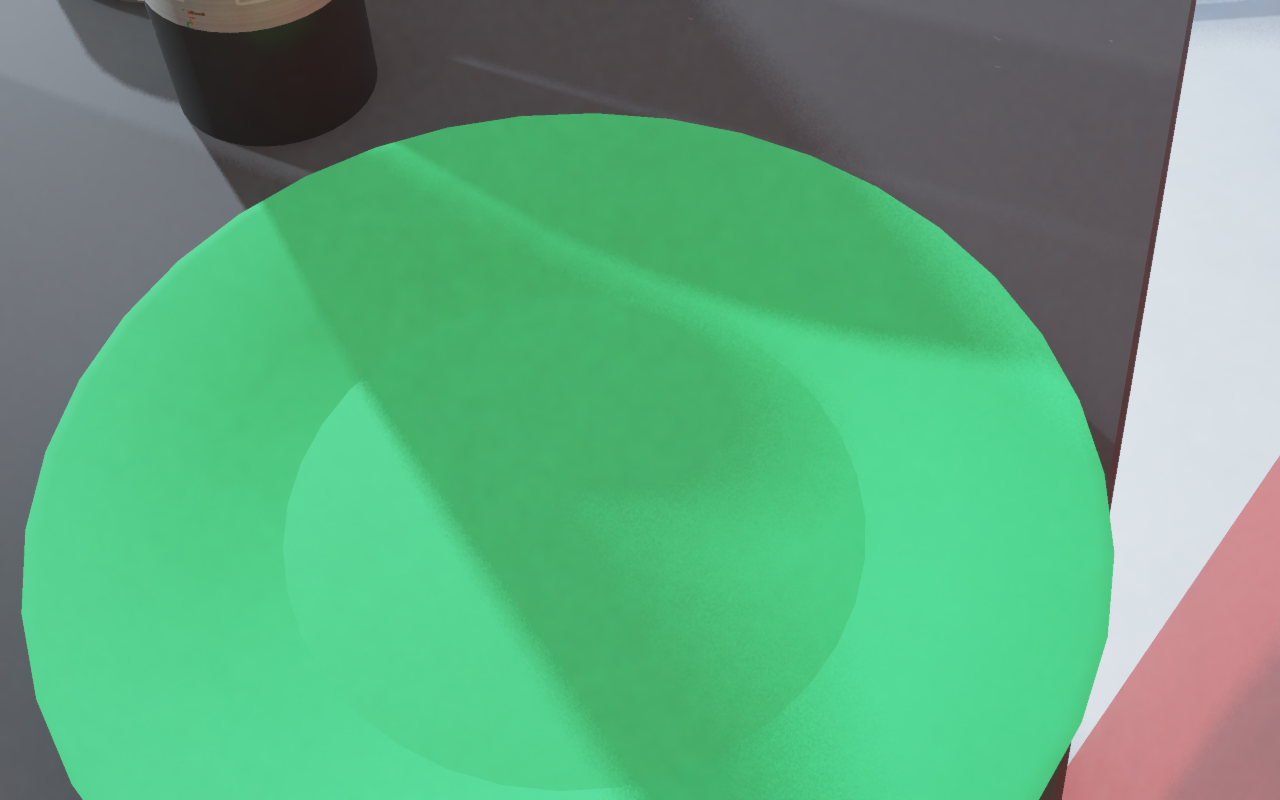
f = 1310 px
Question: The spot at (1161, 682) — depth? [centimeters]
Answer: 70.1

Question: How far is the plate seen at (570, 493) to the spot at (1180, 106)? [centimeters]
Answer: 120.4

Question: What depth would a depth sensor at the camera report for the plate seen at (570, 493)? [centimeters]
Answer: 30.4

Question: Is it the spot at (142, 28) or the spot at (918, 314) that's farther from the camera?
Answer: spot at (142, 28)

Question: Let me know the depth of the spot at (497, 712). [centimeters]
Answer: 27.1

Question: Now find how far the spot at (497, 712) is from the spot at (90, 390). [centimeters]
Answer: 12.0

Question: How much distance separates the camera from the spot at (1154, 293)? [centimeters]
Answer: 116.5

